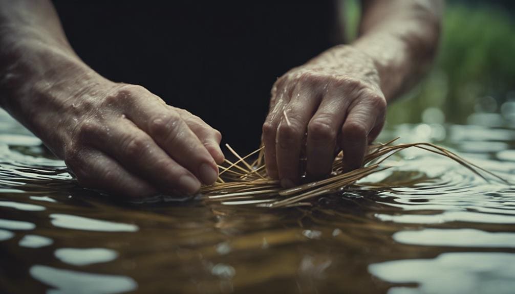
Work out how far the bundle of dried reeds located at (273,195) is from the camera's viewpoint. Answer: roughly 64.7 centimetres
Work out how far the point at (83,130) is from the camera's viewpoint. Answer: roughly 62.5 centimetres
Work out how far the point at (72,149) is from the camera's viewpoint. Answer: roughly 63.7 centimetres
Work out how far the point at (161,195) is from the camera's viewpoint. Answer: roughly 62.4 centimetres
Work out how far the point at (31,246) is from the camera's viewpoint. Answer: roughly 49.8 centimetres
